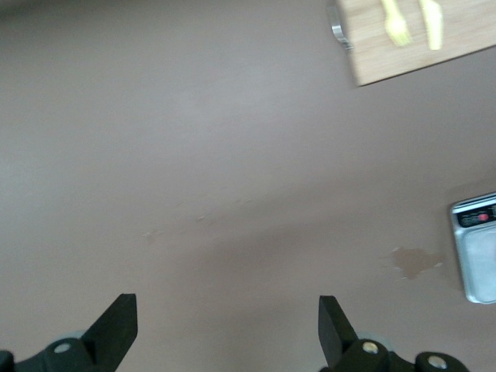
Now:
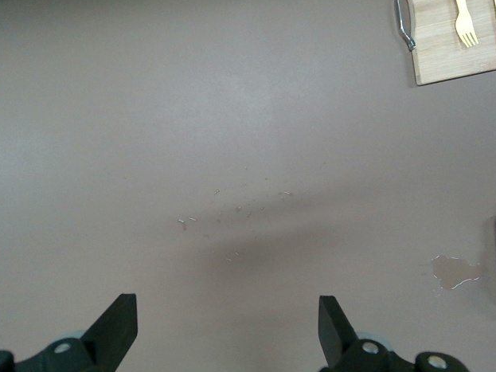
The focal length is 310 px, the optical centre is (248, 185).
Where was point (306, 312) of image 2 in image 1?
[275, 313]
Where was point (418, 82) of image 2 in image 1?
[359, 83]
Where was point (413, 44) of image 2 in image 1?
[350, 47]
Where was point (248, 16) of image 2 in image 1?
[189, 35]
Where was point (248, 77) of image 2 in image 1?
[196, 93]
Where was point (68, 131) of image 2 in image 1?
[30, 159]
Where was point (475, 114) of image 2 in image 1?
[417, 108]
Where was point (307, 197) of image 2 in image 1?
[264, 202]
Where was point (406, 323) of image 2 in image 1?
[373, 314]
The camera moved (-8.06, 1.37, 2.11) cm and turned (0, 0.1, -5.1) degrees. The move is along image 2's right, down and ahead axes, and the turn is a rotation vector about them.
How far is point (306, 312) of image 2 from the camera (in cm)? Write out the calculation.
Same point in image 1: (275, 313)
Lens distortion: small
Without the rotation = (275, 313) rotated by (0, -0.1, 5.1) degrees = (263, 315)
Shift in x = 263 - 306 = -43 px
Pixels from centre = 263 - 248 = 15 px
Depth = (focal length * move right - pixels from centre * move ahead) / shift = (310 * (-8.06) - 15 * 2.11) / (-43) = (-2498.6 - 31.65) / (-43) = -2530.25 / (-43) = 58.8 cm
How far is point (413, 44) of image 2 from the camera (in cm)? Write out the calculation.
Same point in image 1: (350, 47)
Lens distortion: small
Without the rotation = (350, 47) rotated by (0, -0.1, 5.1) degrees = (361, 57)
Shift in x = 361 - 413 = -52 px
Pixels from centre = 361 - 248 = 113 px
Depth = (focal length * move right - pixels from centre * move ahead) / shift = (310 * (-8.06) - 113 * 2.11) / (-52) = (-2498.6 - 238.43) / (-52) = -2737.03 / (-52) = 52.6 cm
